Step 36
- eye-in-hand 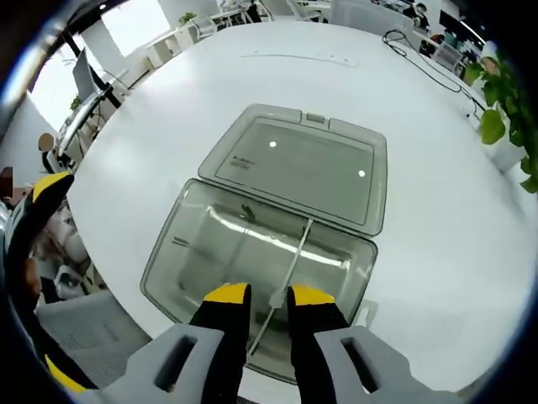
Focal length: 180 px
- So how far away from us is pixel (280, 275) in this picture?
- Around 14.5cm.
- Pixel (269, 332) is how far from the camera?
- Around 12.7cm.
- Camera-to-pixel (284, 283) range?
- Around 14.2cm.
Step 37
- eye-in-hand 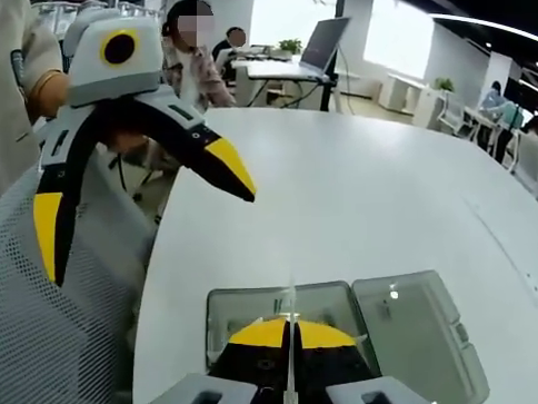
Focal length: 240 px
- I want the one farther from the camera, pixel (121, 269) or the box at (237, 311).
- Pixel (121, 269).
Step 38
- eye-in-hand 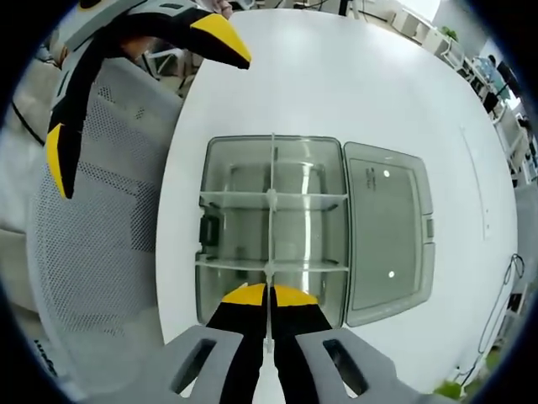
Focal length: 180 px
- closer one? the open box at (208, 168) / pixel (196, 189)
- The open box at (208, 168).
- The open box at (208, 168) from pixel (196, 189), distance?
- Around 5.3cm.
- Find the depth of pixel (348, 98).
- Around 20.0cm.
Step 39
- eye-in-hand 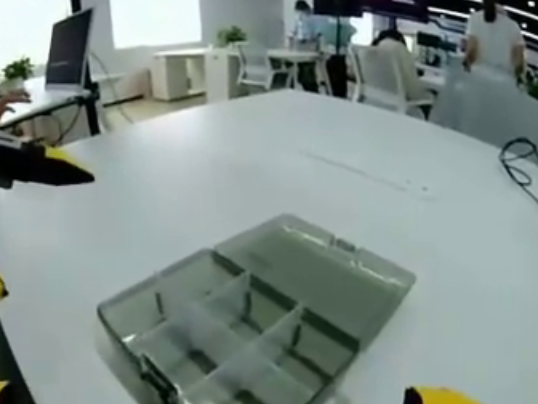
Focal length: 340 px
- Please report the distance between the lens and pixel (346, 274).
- Around 30.3cm.
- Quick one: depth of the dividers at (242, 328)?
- Around 26.8cm.
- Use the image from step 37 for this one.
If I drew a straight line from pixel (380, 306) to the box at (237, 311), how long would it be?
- Around 12.5cm.
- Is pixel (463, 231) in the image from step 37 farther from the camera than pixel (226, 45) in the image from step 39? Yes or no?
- No.
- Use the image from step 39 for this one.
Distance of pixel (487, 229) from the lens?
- Around 44.1cm.
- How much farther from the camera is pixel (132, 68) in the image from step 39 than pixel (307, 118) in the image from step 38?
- 445.4cm.
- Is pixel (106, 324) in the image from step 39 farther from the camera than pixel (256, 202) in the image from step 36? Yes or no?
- Yes.
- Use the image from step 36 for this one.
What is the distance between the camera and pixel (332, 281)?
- Around 13.7cm.
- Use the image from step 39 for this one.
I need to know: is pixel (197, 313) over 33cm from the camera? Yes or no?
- No.
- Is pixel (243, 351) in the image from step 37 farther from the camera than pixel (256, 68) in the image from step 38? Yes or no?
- No.
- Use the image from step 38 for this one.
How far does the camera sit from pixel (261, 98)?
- Around 20.4cm.
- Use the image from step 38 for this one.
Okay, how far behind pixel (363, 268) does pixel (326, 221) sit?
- Around 3.6cm.
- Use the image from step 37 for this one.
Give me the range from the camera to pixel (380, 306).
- Around 17.6cm.
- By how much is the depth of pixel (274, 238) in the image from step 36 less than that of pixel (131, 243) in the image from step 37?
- 7.9cm.
